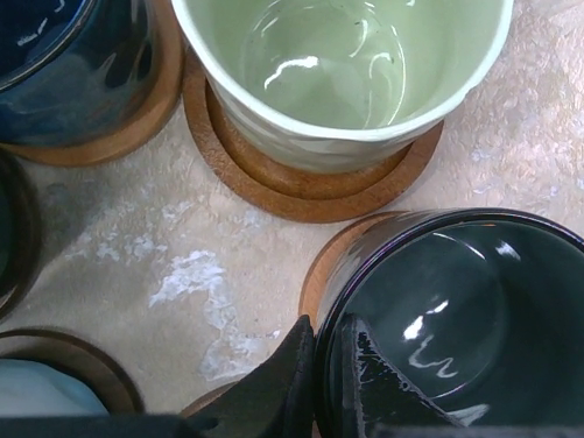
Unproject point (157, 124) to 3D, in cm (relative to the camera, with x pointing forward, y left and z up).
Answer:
(21.6, 5.4, 3.9)

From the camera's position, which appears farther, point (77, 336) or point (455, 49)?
point (77, 336)

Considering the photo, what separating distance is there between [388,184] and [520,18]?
0.10 metres

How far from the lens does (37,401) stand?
0.554ft

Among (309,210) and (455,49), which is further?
(309,210)

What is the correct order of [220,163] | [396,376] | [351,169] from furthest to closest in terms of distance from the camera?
[220,163] → [351,169] → [396,376]

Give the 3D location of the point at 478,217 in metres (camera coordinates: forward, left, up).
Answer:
(0.127, -0.049, 0.000)

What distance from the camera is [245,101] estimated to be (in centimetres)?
12.2

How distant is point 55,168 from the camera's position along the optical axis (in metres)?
0.22

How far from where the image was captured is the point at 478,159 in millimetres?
223

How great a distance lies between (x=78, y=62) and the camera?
0.461 ft

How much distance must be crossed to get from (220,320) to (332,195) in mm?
72

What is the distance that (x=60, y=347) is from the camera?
0.21m

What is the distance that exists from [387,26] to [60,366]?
0.622ft

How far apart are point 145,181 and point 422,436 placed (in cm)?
20.4

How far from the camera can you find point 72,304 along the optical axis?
219mm

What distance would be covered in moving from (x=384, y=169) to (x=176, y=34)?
0.10m

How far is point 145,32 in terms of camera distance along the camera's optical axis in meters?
0.18

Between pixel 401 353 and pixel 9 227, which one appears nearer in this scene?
pixel 401 353

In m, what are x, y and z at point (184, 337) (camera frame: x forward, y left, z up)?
(0.219, 0.045, -0.050)

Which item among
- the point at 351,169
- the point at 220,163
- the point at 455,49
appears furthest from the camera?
the point at 220,163

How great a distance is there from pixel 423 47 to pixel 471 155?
0.203 ft

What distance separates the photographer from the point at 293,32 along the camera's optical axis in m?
0.21
